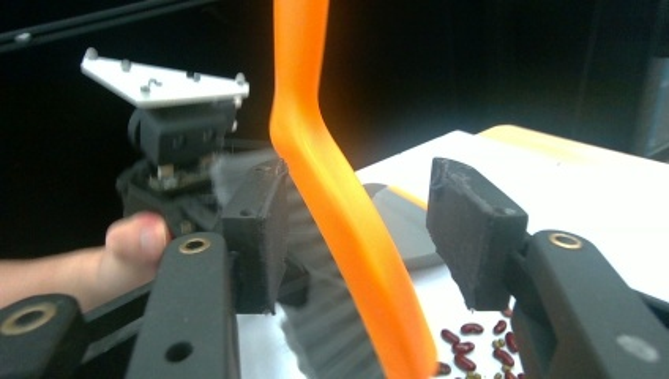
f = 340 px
Operator: Please tell me whether the point at (668,232) or the point at (243,283) is farther from the camera.
Robot: the point at (668,232)
Operator: Distance of the point at (445,229) from the lens in centimetres?
Robot: 9.3 centimetres
Operator: Depth reading at the point at (376,187) in centimetres?
Robot: 48.2 centimetres
Operator: Is the point at (644,201) nearer than 20 centimetres to the camera or not?
Robot: nope
Operator: Guess how far the point at (524,26) is from the lens. Answer in centimetres.
Robot: 124.3 centimetres
Operator: How far does the point at (71,150) lie from the point of view of this shot in centimetres?
Robot: 79.5 centimetres
